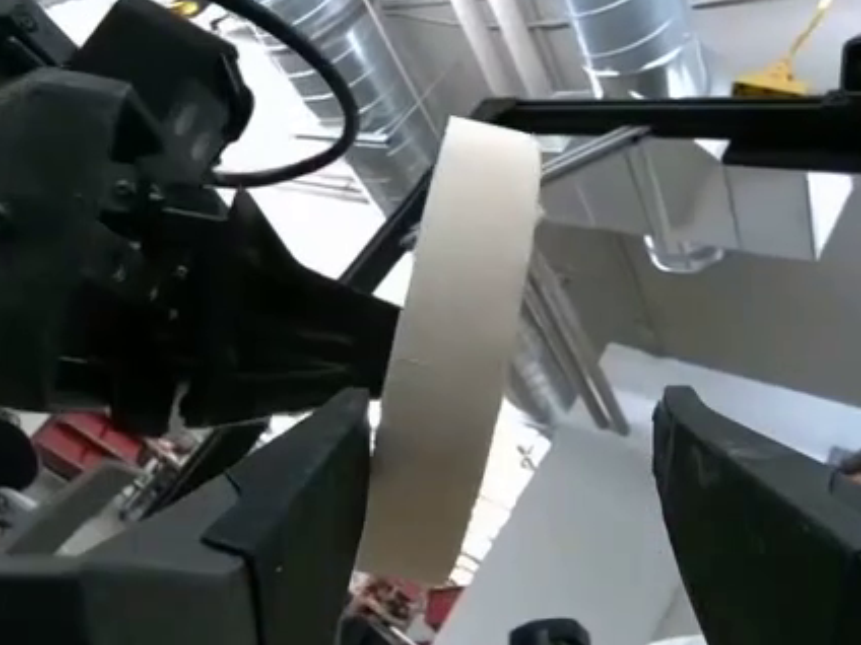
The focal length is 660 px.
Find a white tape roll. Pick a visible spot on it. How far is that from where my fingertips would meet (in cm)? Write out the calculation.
Where the fingertips would meet: at (516, 422), depth ~ 11.0 cm
White tape roll: at (457, 329), depth ~ 10.8 cm
Forward = object depth - fingertip depth = 10.8 - 11.0 = -0.2 cm
Right of the fingertips ~ -1.0 cm
Down from the fingertips ~ -1.5 cm
Total distance = sqrt(forward**2 + right**2 + down**2) = sqrt((-0.2)**2 + (-1.0)**2 + (-1.5)**2) = 1.8 cm
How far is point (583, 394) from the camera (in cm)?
369.4
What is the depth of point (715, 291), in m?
3.21
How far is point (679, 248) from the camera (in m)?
2.25
